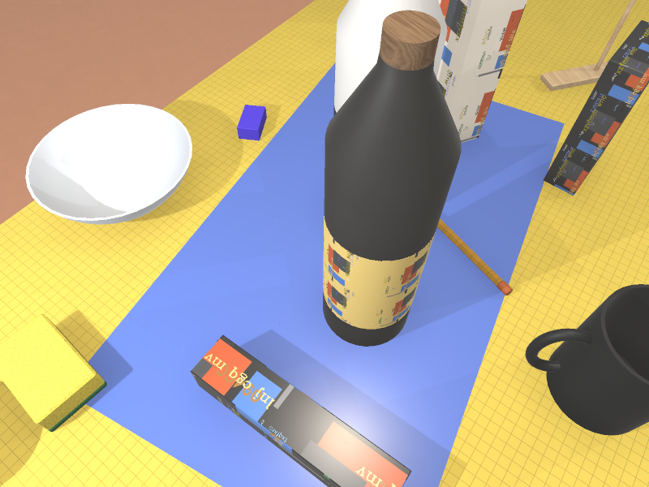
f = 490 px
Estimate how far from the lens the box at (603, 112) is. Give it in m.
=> 0.508m or so.
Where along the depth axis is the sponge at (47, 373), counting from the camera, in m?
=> I'd estimate 0.435m.
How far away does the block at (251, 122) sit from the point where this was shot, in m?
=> Approximately 0.639m.
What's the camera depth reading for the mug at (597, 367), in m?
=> Approximately 0.386m.
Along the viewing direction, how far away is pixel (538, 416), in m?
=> 0.448m.
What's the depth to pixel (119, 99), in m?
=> Roughly 1.843m from the viewpoint.
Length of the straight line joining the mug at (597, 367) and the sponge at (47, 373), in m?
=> About 0.461m.
